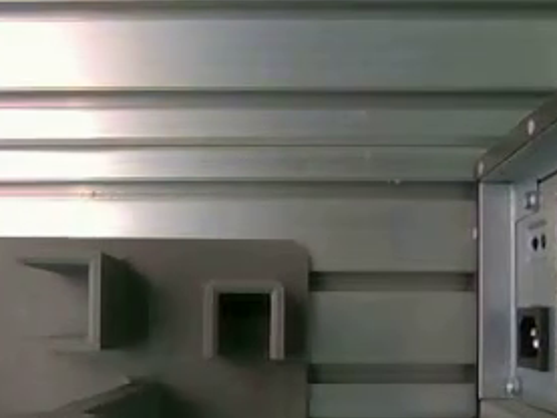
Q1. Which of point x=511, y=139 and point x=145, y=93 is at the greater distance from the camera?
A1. point x=145, y=93

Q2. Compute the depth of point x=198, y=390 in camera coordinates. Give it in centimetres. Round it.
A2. ~33 centimeters

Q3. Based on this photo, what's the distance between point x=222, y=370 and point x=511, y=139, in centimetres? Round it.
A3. ~15 centimeters

